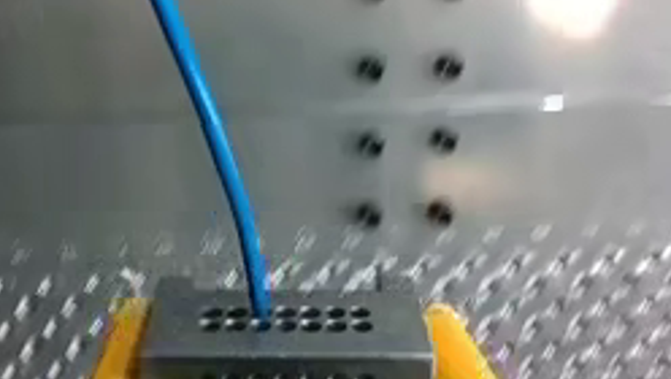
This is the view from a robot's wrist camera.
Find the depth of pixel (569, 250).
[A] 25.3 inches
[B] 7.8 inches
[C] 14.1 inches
[C] 14.1 inches
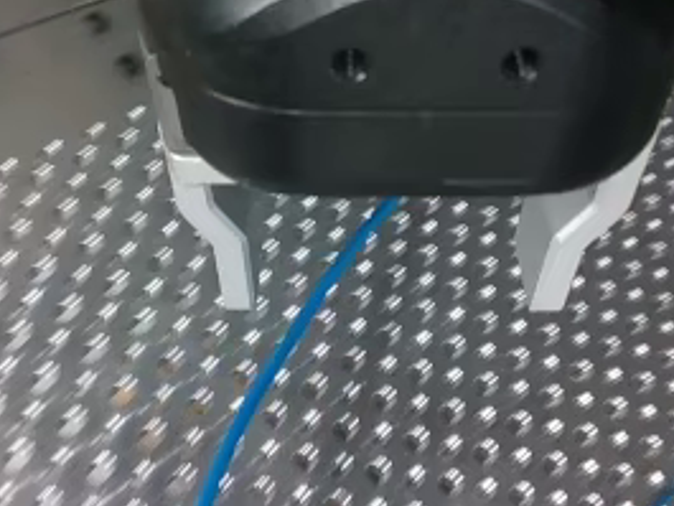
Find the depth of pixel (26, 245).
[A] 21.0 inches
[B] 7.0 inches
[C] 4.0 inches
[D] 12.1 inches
[D] 12.1 inches
